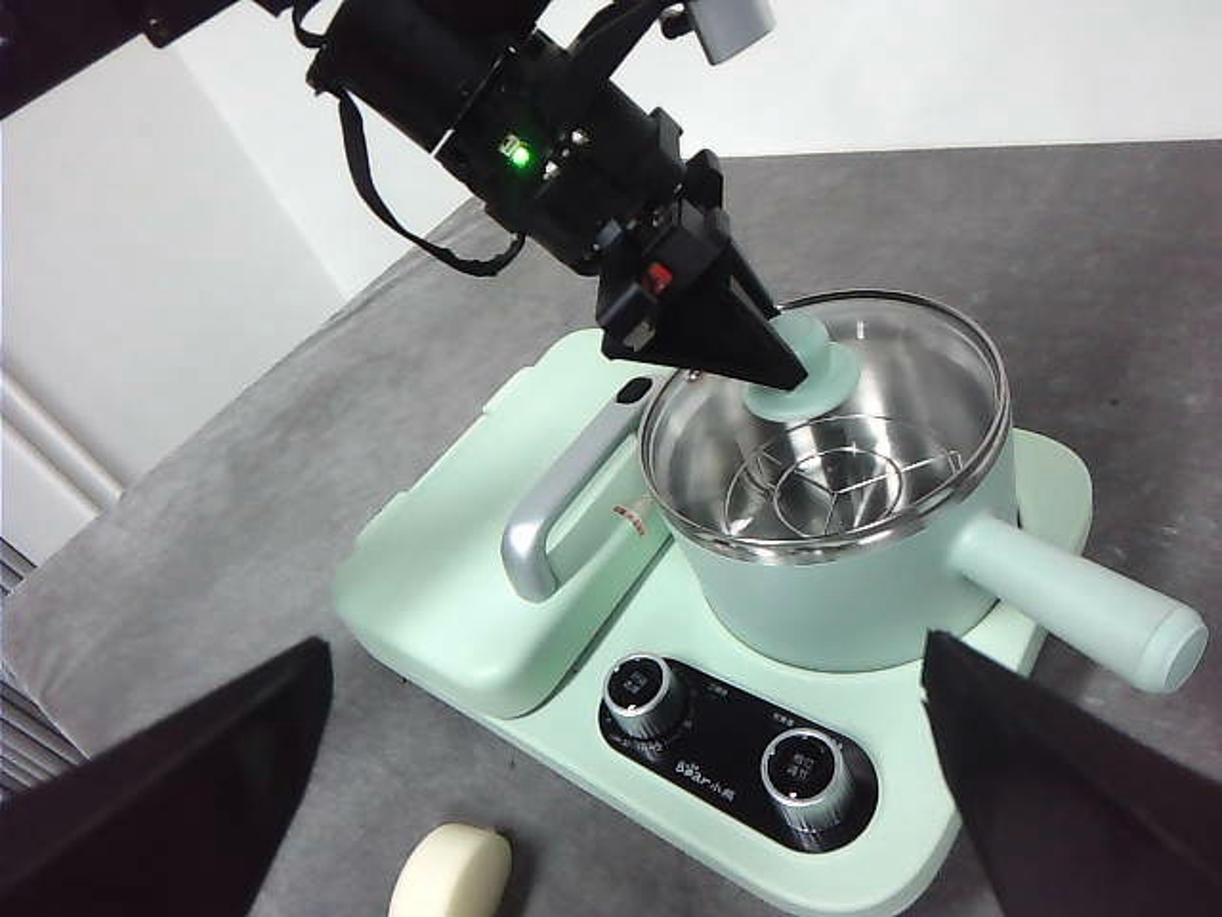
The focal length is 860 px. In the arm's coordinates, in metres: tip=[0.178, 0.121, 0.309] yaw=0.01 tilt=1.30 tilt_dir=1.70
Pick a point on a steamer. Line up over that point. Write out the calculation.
Steamer: pixel (841, 556)
Spot straight below the gripper: below the picture
Gap right in the picture ≈ 0.025 m
Gap up in the picture ≈ 0.154 m
Picture right, in the arm's axes = (cos(yaw), sin(yaw)) = (cos(0.01), sin(0.01)) = (1.000, 0.010)
Picture up, in the arm's axes = (-sin(yaw), cos(yaw)) = (-0.010, 1.000)
Move = gap right * picture right + gap up * picture up = 0.025 * (1.000, 0.010) + 0.154 * (-0.010, 1.000) = (0.023, 0.154) m
Goal = tip + move = (0.178, 0.121) + (0.023, 0.154) = (0.201, 0.275) m
Length of the move = sqrt(0.023^2 + 0.154^2) = 0.156 m
Lined up before the move (within 0.02 m)? 0.156 >= 0.02, so no
